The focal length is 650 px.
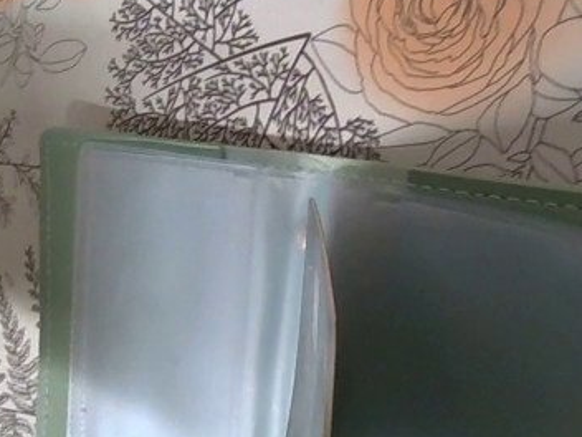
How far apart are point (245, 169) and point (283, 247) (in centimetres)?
1.9

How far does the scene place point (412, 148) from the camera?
0.119m

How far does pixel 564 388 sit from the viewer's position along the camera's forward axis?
101 millimetres

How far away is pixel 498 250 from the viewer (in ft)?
0.354

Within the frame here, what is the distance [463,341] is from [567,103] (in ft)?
0.141

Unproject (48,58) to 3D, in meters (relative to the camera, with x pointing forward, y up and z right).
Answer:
(0.184, 0.044, -0.067)

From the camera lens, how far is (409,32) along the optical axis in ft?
0.389

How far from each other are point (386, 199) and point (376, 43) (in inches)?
1.14

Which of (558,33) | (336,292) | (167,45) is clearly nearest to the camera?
(558,33)

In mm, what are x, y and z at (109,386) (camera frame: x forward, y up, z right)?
(172, -45, -49)

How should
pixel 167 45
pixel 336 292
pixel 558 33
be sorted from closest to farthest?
pixel 558 33 → pixel 336 292 → pixel 167 45

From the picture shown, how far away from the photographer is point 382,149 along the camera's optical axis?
0.401ft

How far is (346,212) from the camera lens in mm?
126

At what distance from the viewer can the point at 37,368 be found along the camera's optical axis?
19.4cm

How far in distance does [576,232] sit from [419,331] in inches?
1.28

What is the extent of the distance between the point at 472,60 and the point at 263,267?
59mm

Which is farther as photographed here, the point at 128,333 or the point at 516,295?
the point at 128,333

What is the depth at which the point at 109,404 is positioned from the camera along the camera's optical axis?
0.172 m

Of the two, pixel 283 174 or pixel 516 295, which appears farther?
pixel 283 174

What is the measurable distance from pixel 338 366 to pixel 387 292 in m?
0.018

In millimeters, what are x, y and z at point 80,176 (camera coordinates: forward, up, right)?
(177, 11, -57)

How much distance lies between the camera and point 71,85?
0.584 feet

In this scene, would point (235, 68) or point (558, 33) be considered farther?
point (235, 68)
